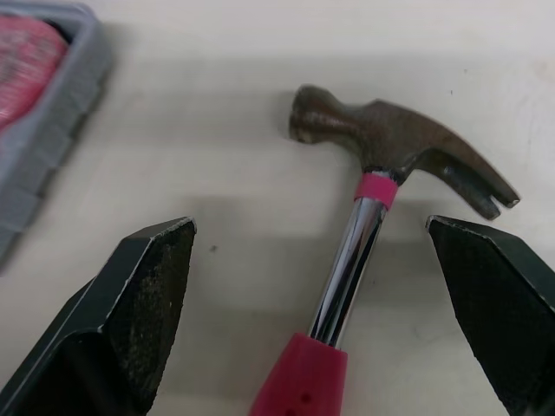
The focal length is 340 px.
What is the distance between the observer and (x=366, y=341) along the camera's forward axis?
0.323ft

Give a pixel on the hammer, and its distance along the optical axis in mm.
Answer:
(351,246), 103 mm

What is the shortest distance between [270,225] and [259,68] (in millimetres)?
72

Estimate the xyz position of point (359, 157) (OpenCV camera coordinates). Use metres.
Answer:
(0.028, -0.018, 0.118)

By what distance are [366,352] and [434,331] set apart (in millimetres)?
21

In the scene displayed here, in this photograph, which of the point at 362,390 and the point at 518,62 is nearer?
the point at 362,390

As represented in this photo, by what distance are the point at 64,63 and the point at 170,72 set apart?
4.0 centimetres

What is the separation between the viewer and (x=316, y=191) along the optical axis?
0.119 meters

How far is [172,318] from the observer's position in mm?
80

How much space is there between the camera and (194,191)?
4.86 inches

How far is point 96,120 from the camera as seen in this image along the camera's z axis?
0.457ft

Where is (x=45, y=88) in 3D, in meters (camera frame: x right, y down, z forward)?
(-0.090, -0.046, 0.129)

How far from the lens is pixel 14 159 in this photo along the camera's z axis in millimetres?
113

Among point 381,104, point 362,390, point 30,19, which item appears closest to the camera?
point 362,390

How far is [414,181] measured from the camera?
11.7 cm

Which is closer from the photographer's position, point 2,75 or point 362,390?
point 362,390

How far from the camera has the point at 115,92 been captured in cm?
14.5

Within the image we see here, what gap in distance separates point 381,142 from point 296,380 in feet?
0.253
